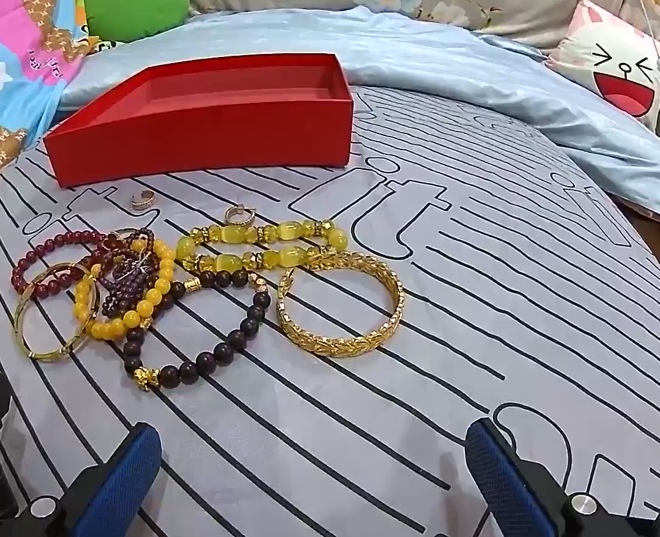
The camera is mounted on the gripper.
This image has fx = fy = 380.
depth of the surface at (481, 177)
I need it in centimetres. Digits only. 27.8
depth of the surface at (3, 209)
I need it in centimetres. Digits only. 23.9
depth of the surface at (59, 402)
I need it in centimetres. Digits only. 12.2
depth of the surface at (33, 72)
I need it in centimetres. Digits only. 44.2
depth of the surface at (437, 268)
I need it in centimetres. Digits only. 19.3
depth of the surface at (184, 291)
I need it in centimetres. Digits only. 17.0
